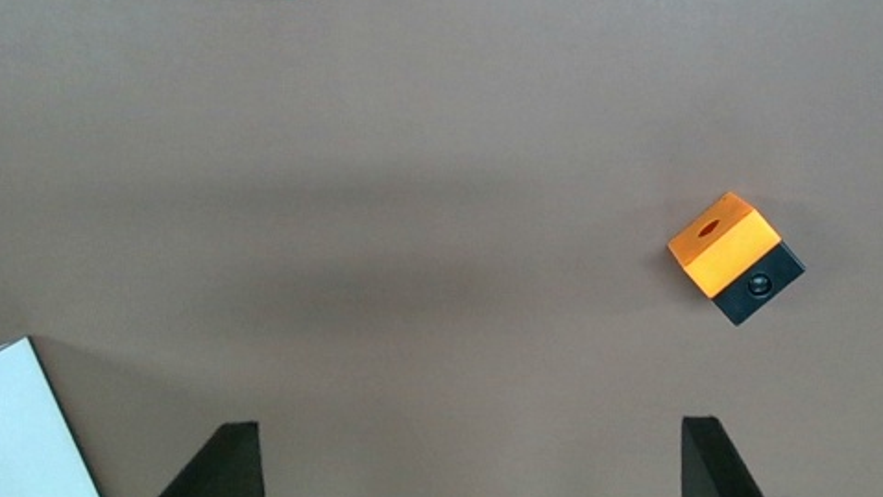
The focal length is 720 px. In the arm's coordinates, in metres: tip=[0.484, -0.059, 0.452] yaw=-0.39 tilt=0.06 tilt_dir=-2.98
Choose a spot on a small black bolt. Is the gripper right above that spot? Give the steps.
Small black bolt: pixel (760, 283)
Where the gripper would land: (528, 162)
Gap right in the image ≈ 0.181 m
Gap up in the image ≈ -0.088 m
Image right, in the arm's axes = (cos(yaw), sin(yaw)) = (cos(-0.39), sin(-0.39)) = (0.925, -0.380)
Image up, in the arm's axes = (-sin(yaw), cos(yaw)) = (0.380, 0.925)
Move = gap right × image right + gap up × image up = 0.181 × (0.925, -0.380) + (-0.088) × (0.380, 0.925) = (0.134, -0.150) m
New position = tip + move = (0.484, -0.059) + (0.134, -0.150) = (0.618, -0.209) m
Distance to move = √(0.134² + (-0.150)²) = 0.201 m
Lined up (within 0.02 m)? 0.201 ≥ 0.02, so no
